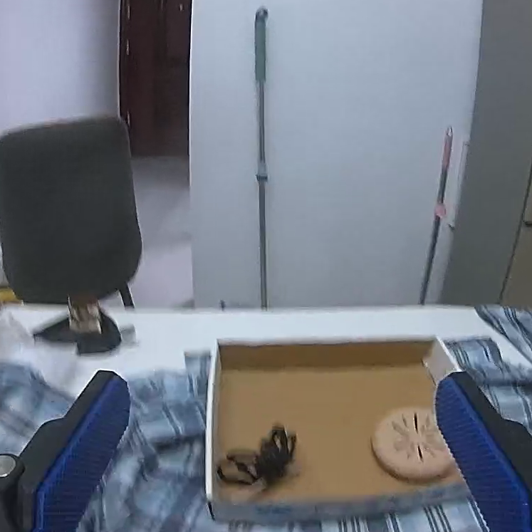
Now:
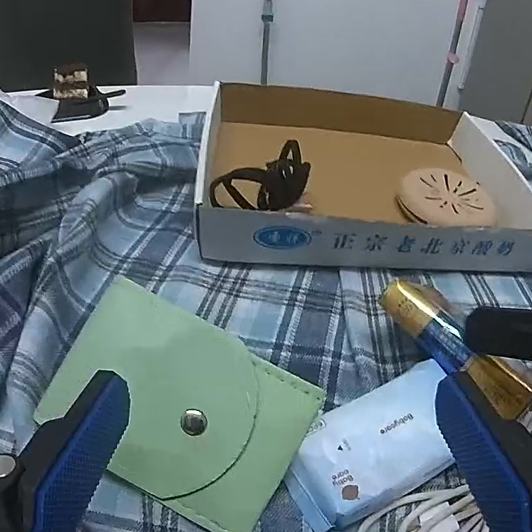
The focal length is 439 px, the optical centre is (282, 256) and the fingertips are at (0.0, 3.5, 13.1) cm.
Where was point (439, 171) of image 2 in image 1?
[410, 410]
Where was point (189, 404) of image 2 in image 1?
out of view
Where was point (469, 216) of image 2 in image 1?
[431, 460]
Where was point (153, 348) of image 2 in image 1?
out of view
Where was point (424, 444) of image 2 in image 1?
out of view
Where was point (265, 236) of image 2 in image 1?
[261, 510]
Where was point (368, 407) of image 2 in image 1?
out of view
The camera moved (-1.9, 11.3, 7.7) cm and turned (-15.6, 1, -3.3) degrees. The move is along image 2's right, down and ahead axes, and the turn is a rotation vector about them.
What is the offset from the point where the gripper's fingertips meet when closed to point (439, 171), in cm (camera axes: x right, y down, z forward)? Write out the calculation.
Same point in image 1: (410, 410)
Lens distortion: too large to triangulate
Depth by eye ≈ 33.5 cm
Right of the camera ≈ 12.7 cm
Down from the camera ≈ -6.9 cm
Offset = (right, down, depth) − fingertips = (12.7, -6.9, 33.5) − (0.0, 3.5, 13.1) = (12.7, -10.4, 20.4) cm
Is that point where the fingertips would close? no
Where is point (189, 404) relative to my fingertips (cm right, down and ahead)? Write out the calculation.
Same point in image 1: out of view, so can't triangulate
Depth by eye ≈ 15.2 cm
Right of the camera ≈ -3.4 cm
Down from the camera ≈ 5.4 cm
Offset = (right, down, depth) − fingertips = (-3.4, 5.4, 15.2) − (0.0, 3.5, 13.1) = (-3.4, 1.9, 2.1) cm
Is that point where the fingertips would close? no
